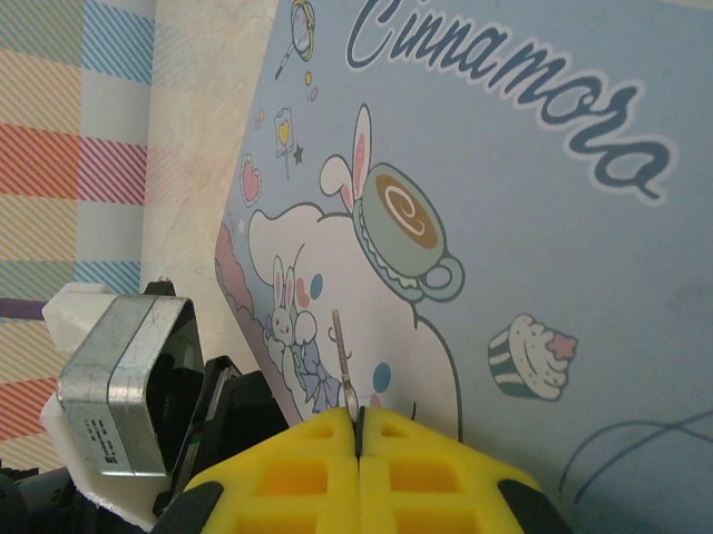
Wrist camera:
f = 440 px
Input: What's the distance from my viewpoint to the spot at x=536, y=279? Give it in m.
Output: 0.072 m
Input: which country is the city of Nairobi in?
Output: Kenya
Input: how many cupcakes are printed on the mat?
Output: one
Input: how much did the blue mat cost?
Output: can't tell from a photo
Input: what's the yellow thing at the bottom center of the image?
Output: It's the pair of yellow gripper fingers.
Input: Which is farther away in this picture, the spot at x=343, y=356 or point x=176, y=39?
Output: Point x=176, y=39
